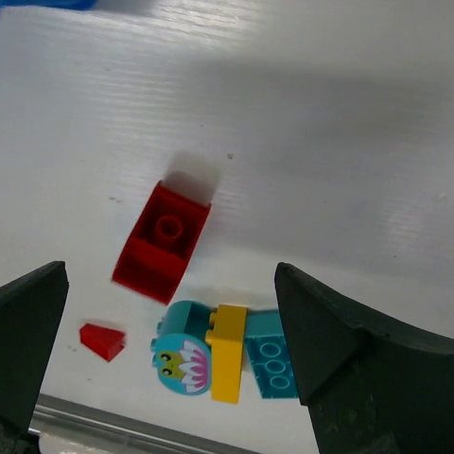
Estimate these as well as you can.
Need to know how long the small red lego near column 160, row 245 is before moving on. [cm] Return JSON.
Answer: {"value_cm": 5.4}
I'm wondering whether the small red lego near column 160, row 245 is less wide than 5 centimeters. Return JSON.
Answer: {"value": true}
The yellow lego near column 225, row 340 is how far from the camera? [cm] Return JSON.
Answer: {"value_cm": 23.1}
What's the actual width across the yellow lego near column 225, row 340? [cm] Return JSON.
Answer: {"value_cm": 2.0}
